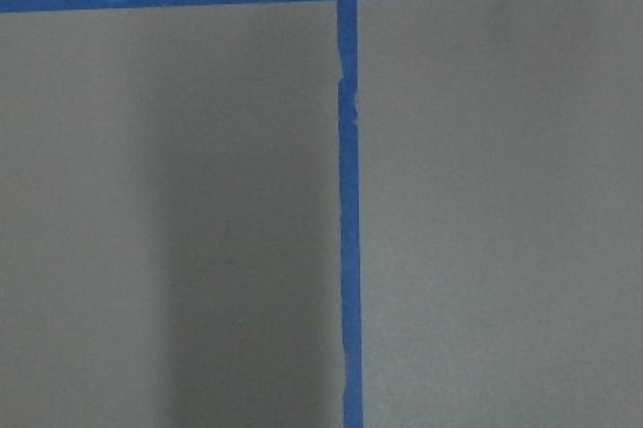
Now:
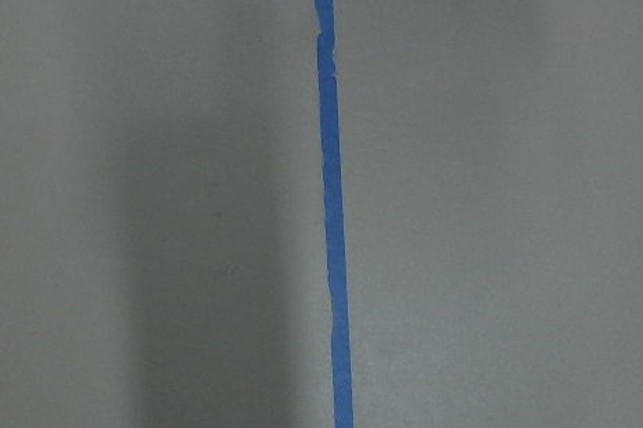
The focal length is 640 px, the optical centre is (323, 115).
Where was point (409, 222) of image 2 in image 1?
[429, 282]
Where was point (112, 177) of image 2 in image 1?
[122, 219]
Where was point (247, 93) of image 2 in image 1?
[263, 137]
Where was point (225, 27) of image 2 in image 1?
[242, 66]
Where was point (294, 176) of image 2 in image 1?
[309, 227]
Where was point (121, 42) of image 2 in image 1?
[134, 78]
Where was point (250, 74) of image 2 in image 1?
[266, 117]
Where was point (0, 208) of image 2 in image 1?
[9, 244]
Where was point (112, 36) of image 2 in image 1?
[126, 72]
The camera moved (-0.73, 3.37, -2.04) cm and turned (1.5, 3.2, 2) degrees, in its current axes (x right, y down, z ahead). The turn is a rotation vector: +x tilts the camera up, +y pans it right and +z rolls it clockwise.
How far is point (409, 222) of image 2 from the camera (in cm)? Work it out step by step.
In image 1: (429, 282)
Lens distortion: small
Corrected for the turn = (429, 282) rotated by (-1.5, -3.2, -2) degrees = (399, 295)
Shift in y = 295 - 222 = 73 px
Pixels from centre = 295 - 115 = 180 px
Depth = (focal length * move down - pixels from centre * move ahead) / shift = (640 * 3.37 - 180 * (-2.04)) / 73 = (2156.8 - (-367.2)) / 73 = 2524 / 73 = 34.6 cm
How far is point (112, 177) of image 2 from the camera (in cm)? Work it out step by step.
In image 1: (122, 219)
Lens distortion: small
Corrected for the turn = (122, 219) rotated by (-1.5, -3.2, -2) degrees = (85, 246)
Shift in y = 246 - 177 = 69 px
Pixels from centre = 246 - 115 = 131 px
Depth = (focal length * move down - pixels from centre * move ahead) / shift = (640 * 3.37 - 131 * (-2.04)) / 69 = (2156.8 - (-267.24)) / 69 = 2424.04 / 69 = 35.1 cm
